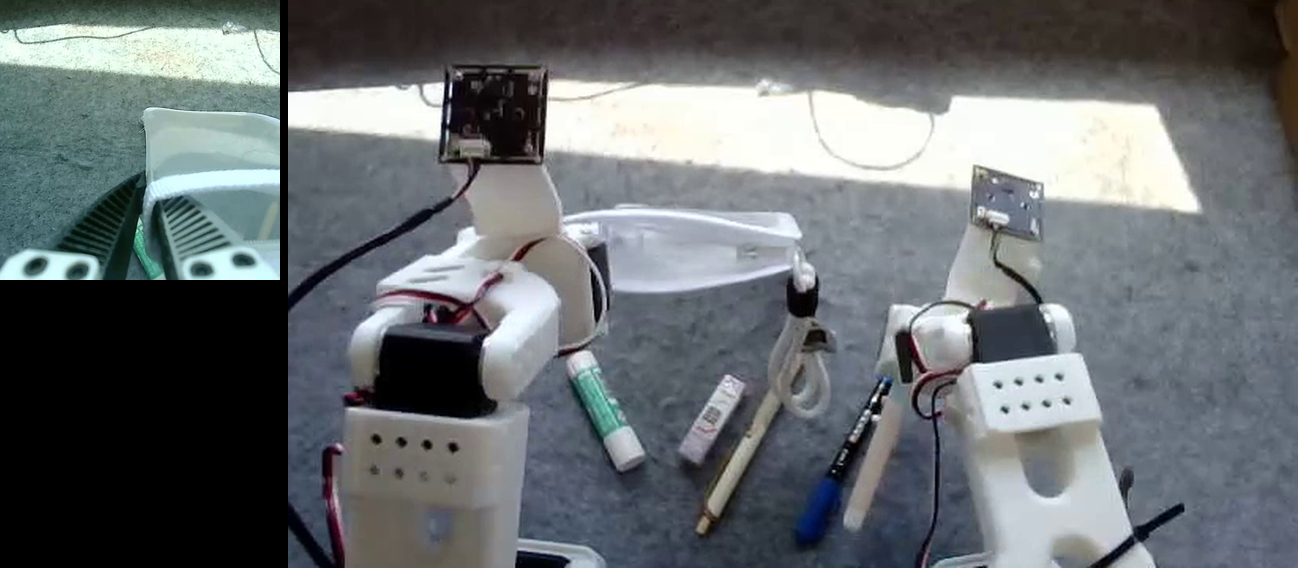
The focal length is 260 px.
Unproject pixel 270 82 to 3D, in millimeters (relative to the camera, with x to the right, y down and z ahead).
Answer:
(160, -70, 315)

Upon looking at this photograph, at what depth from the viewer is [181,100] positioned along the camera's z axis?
31.2cm

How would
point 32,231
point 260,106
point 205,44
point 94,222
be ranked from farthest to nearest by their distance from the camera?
point 205,44 → point 260,106 → point 32,231 → point 94,222

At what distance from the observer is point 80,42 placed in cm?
34.4

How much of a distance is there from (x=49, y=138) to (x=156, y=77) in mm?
144

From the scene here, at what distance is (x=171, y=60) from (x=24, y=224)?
24.9cm

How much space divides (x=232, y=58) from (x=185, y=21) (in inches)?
3.22

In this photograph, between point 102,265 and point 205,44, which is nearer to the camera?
point 102,265

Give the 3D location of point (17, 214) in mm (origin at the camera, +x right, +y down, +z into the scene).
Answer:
(-126, 77, 279)

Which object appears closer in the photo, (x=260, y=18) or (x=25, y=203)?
(x=25, y=203)

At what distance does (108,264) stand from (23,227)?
0.749ft

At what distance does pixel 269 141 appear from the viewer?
26.3 centimetres

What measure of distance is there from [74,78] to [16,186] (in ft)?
0.46

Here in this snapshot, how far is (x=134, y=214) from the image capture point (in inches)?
4.45

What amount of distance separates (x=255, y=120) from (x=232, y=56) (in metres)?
0.10

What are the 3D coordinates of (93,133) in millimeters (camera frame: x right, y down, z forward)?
(-53, -7, 303)

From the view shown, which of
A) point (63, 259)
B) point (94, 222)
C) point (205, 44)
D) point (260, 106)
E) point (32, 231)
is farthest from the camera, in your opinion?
point (205, 44)

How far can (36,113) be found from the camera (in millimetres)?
314

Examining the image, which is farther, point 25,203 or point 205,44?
point 205,44

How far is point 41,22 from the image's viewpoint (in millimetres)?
356

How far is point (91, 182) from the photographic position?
0.937 ft

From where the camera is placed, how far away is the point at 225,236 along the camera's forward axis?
84mm

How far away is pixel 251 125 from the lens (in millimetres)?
279
